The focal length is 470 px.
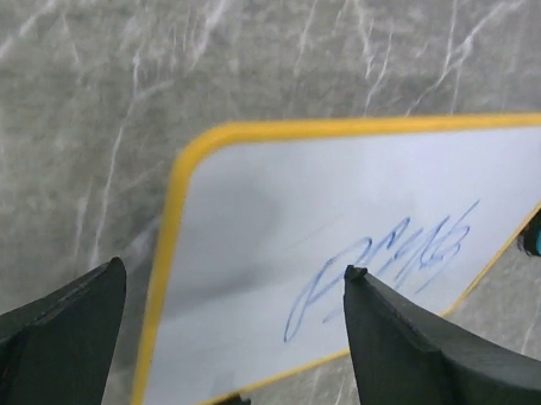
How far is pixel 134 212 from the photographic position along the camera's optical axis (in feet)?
0.961

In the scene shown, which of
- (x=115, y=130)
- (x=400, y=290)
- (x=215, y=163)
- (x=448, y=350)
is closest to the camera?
(x=448, y=350)

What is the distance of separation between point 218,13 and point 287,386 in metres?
0.281

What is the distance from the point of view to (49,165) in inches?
10.44

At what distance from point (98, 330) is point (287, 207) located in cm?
9.6

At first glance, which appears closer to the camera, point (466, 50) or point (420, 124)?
point (420, 124)

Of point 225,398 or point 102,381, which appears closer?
point 102,381

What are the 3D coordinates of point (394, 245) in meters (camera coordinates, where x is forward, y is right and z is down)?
(0.274, 0.072, 0.025)

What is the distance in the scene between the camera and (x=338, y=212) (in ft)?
0.714

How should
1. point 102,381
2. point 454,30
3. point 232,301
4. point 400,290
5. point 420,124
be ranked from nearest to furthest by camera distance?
point 102,381
point 420,124
point 232,301
point 400,290
point 454,30

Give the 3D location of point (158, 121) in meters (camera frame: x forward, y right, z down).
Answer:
(0.301, -0.073, -0.052)

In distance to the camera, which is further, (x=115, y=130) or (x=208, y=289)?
(x=115, y=130)

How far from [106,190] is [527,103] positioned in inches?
18.70

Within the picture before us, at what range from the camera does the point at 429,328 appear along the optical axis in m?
0.095

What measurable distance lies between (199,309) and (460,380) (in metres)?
0.162

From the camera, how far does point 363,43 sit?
39.9 centimetres

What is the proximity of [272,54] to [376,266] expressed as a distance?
175 mm

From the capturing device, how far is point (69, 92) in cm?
27.1

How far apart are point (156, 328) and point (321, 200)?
0.312 feet

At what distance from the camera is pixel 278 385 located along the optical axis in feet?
1.160

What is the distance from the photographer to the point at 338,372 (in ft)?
1.270

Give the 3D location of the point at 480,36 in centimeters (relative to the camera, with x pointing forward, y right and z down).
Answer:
(48.7, 21.4, -17.0)

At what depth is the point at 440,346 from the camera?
0.280ft
